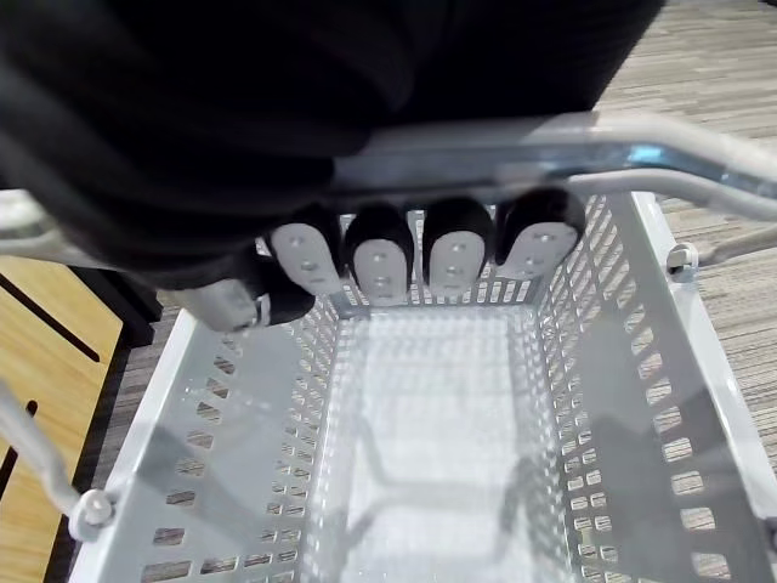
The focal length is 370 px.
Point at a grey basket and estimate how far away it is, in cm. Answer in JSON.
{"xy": [554, 430], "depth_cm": 31.0}
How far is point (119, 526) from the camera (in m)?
0.148
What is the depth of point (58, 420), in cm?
55.1
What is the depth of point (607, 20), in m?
0.057
